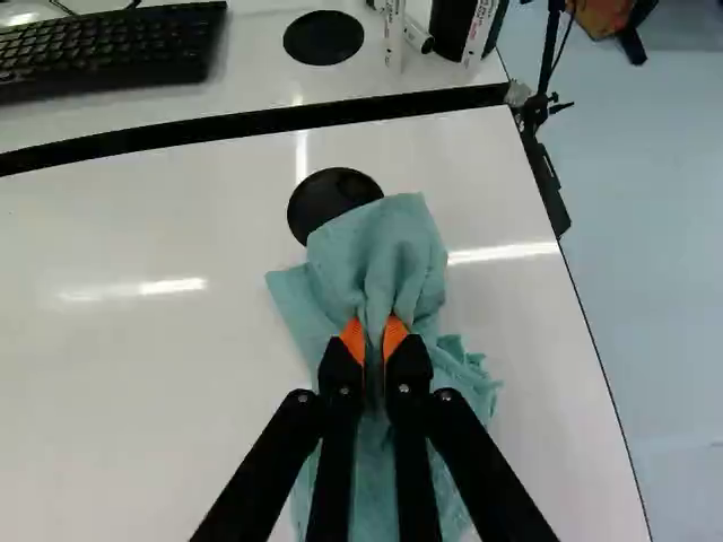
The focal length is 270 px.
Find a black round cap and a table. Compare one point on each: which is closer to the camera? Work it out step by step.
Black round cap: pixel (331, 201), depth ≈ 24.9 cm
Table: pixel (148, 372), depth ≈ 21.0 cm
Comparison: 21.0 < 24.9
Closer: table
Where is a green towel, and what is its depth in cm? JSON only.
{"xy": [379, 254], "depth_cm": 15.7}
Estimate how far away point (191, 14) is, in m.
0.290
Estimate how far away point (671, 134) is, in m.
1.186
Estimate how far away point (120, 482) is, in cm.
18.8
